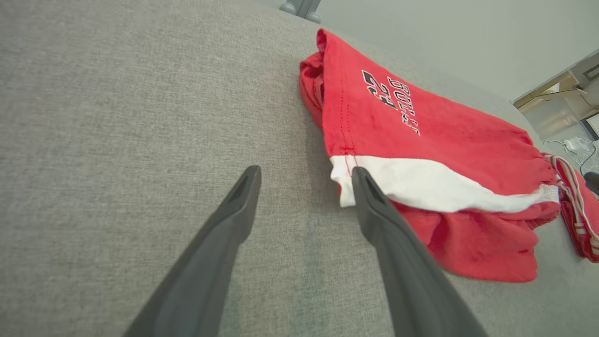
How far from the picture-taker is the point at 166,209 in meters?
0.120

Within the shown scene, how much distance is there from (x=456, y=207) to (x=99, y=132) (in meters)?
0.211

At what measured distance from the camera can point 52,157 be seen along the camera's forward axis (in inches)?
4.29

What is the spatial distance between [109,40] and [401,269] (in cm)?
21.3

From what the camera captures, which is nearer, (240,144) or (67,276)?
(67,276)

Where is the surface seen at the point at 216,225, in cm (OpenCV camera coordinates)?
(-2.7, 2.1, 7.4)

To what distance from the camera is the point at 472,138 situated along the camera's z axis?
0.220 meters

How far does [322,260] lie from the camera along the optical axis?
0.463 ft

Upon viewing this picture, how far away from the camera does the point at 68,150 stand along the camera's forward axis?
0.113 m

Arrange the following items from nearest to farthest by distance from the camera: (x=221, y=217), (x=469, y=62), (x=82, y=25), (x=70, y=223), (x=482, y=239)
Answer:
(x=221, y=217)
(x=70, y=223)
(x=82, y=25)
(x=482, y=239)
(x=469, y=62)

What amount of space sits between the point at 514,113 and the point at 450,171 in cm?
49.3

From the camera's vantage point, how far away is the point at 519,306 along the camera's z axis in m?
0.200

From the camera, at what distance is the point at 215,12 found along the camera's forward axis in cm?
20.9

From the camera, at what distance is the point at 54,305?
0.288ft

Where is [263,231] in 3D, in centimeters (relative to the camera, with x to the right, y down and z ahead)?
(-2.1, 4.2, 13.4)

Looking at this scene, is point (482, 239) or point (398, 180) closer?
point (398, 180)

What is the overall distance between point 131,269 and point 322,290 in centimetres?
10.0

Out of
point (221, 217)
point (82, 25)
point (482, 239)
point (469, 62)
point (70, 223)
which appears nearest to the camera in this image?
point (221, 217)

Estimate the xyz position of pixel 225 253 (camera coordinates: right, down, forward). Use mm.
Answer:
(-22, 29, 69)

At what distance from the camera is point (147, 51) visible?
15.8 cm

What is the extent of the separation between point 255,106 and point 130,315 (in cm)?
13.9

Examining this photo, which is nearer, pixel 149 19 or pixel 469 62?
pixel 149 19

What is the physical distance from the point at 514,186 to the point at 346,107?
0.187 m
